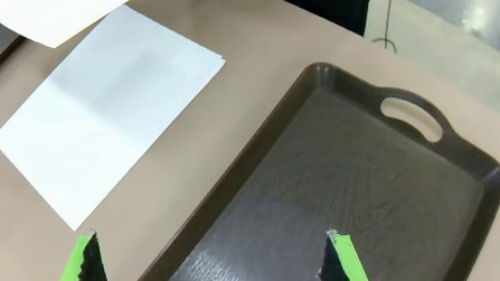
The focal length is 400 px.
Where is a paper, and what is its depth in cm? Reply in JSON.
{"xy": [111, 99], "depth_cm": 54.2}
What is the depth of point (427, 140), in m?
0.439
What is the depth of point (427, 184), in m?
0.417
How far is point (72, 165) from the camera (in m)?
0.504
